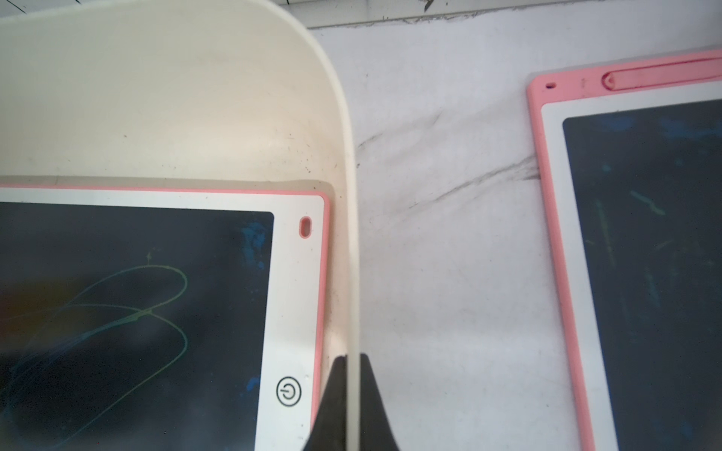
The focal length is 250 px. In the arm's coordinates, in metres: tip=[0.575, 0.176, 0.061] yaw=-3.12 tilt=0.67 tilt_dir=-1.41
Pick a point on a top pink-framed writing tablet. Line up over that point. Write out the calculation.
Top pink-framed writing tablet: pixel (628, 123)
Going straight down, the gripper lands at: (352, 369)
Gap right in the image ≈ 0.128 m
Gap up in the image ≈ 0.099 m
Image right, in the arm's axes = (cos(yaw), sin(yaw)) = (cos(-3.12), sin(-3.12)) = (-1.000, -0.022)
Image up, in the arm's axes = (-sin(yaw), cos(yaw)) = (0.022, -1.000)
Move = gap right × image right + gap up × image up = 0.128 × (-1.000, -0.022) + 0.099 × (0.022, -1.000) = (-0.126, -0.102) m
New position = tip + move = (0.575, 0.176) + (-0.126, -0.102) = (0.449, 0.074) m
Distance to move = √((-0.126)² + (-0.102)²) = 0.162 m
Lined up before the move (within 0.02 m)? 0.162 ≥ 0.02, so no
